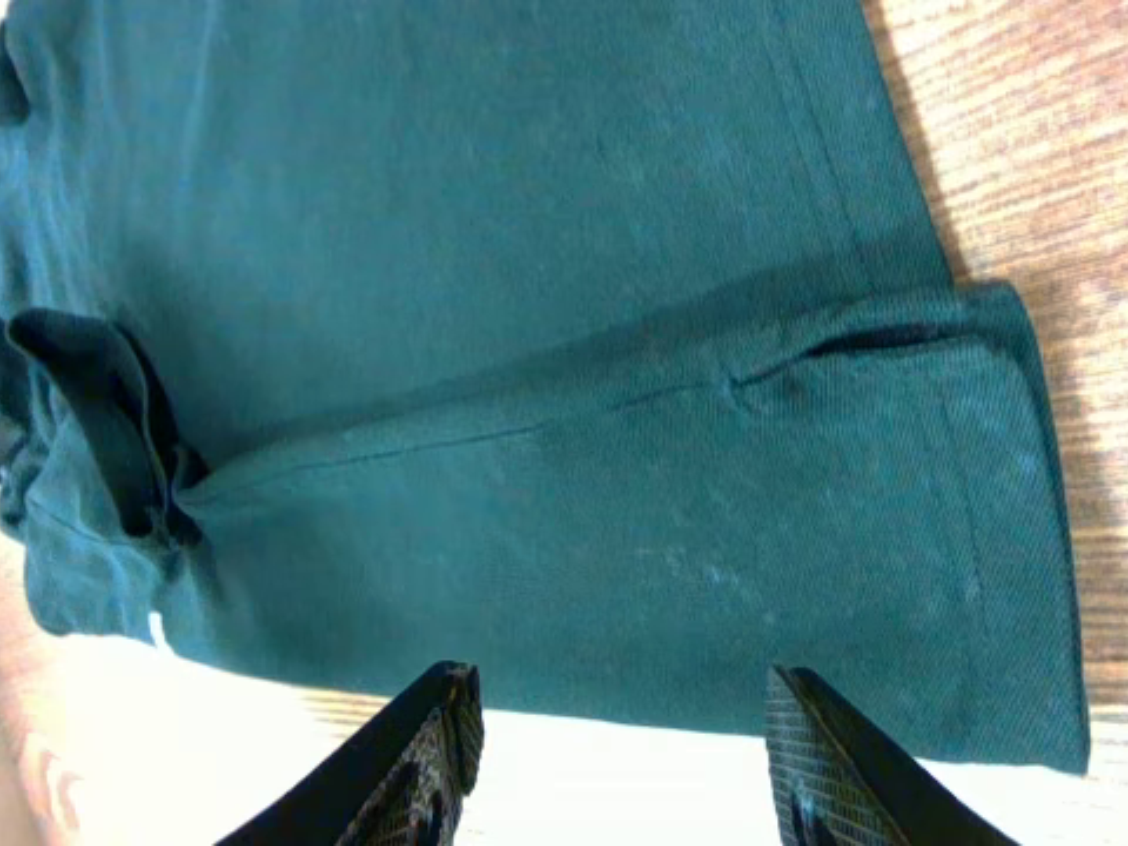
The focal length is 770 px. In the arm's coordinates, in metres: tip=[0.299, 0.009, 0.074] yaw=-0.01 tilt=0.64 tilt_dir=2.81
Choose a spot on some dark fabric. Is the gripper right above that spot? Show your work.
Dark fabric: at (607, 431)
Going straight down, the gripper lands at: (856, 508)
Gap right in the image: about -0.067 m
Gap up in the image: about 0.006 m
Image right, in the arm's axes = (cos(yaw), sin(yaw)) = (cos(-0.01), sin(-0.01)) = (1.000, -0.010)
Image up, in the arm's axes = (-sin(yaw), cos(yaw)) = (0.010, 1.000)
Move = gap right * image right + gap up * image up = -0.067 * (1.000, -0.010) + 0.006 * (0.010, 1.000) = (-0.067, 0.007) m
Target = tip + move = (0.299, 0.009) + (-0.067, 0.007) = (0.232, 0.016) m
Distance to move = sqrt((-0.067)^2 + 0.007^2) = 0.067 m
Lined up (within 0.02 m)? 0.067 >= 0.02, so no
